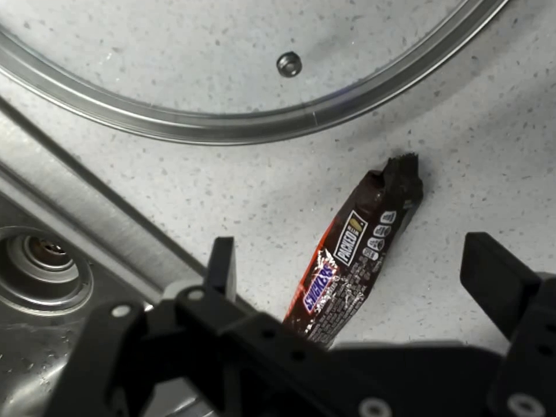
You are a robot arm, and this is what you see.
the surface at (334, 286) distance from lens	238 mm
distance the surface at (471, 226) to the surface at (334, 286)	86 mm
depth reading for the surface at (530, 63)	194 mm
depth of the surface at (249, 352)	88 mm
the surface at (315, 299) range from camera	244 mm
the surface at (471, 226) depth (from camera)	243 mm
the surface at (356, 18) depth from viewpoint	181 mm
